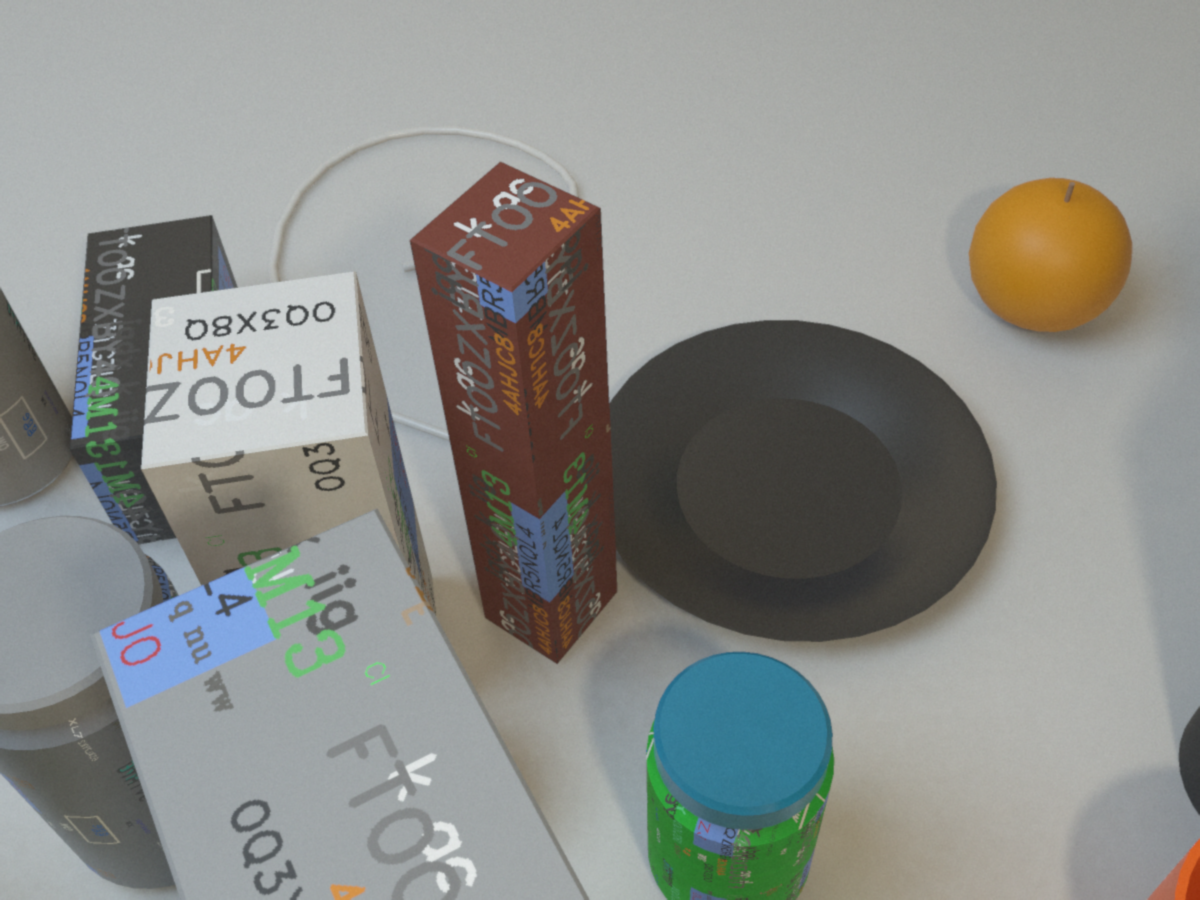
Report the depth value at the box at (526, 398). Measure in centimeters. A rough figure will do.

Approximately 41 cm.

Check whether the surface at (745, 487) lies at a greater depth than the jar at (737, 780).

Yes.

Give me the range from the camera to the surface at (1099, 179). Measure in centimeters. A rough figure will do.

Approximately 72 cm.

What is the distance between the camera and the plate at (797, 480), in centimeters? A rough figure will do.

Approximately 59 cm.

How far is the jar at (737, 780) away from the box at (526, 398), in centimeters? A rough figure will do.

Approximately 13 cm.

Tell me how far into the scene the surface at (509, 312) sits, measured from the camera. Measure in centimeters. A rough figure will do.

Approximately 38 cm.

